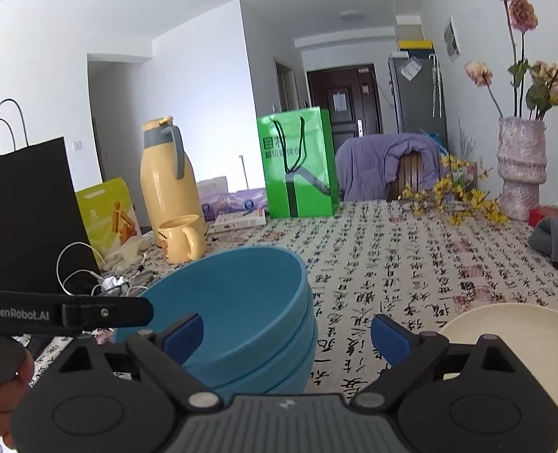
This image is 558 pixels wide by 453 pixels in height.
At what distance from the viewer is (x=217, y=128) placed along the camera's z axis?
3004 millimetres

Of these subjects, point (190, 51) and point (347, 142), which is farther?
point (190, 51)

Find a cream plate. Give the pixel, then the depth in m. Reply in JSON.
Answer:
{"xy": [515, 341], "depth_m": 0.184}

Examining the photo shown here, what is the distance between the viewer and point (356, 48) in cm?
402.6

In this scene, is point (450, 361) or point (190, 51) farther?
point (190, 51)

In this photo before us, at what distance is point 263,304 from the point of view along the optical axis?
8.79 inches

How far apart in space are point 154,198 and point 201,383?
64.4 centimetres

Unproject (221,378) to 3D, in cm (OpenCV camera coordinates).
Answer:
(-2.7, 6.8, 11.4)

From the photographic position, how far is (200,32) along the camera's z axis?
2665 millimetres

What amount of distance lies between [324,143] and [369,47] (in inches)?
180.32

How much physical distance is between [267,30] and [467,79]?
264.3 cm

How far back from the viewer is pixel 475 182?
5.707 feet

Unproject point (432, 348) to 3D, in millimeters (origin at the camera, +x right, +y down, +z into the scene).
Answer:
(48, 37, 72)

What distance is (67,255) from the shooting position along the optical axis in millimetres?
440

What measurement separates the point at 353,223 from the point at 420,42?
3.133 metres

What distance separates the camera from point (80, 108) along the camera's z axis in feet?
7.133

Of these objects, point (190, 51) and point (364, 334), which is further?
point (190, 51)

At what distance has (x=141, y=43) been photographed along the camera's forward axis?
108.68 inches
